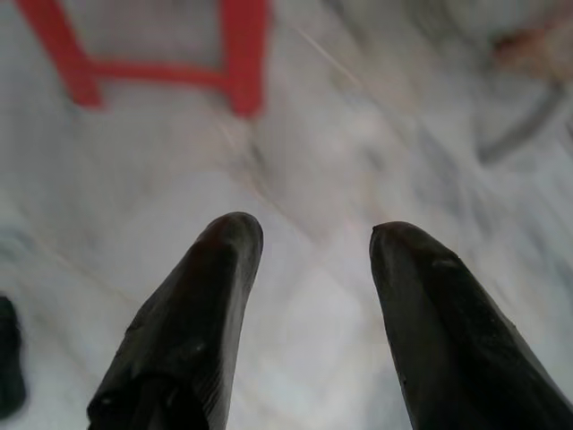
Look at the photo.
Q: From the camera, how far is the spot at (365, 124)? No need to be exact.
A: Around 77 cm
Q: which is nearer, the spot at (349, 297) or the spot at (403, 384)
A: The spot at (403, 384)
Q: Estimate the camera's range to the spot at (419, 215). No need to be exact.
A: Around 75 cm
Q: What's the z-distance of the spot at (360, 107) from the camera? No need to be exact.
A: Around 77 cm
Q: Say the depth of the spot at (539, 288). No need to be exact.
A: Around 77 cm
